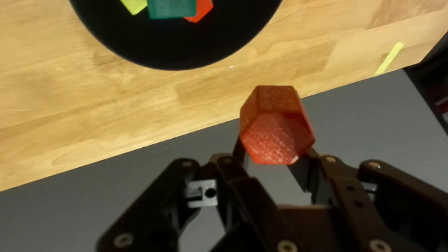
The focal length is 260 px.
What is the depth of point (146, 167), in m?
0.72
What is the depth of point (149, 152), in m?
0.72
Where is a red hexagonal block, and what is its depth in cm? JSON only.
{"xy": [277, 134], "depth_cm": 13.3}
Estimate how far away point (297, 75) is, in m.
0.46
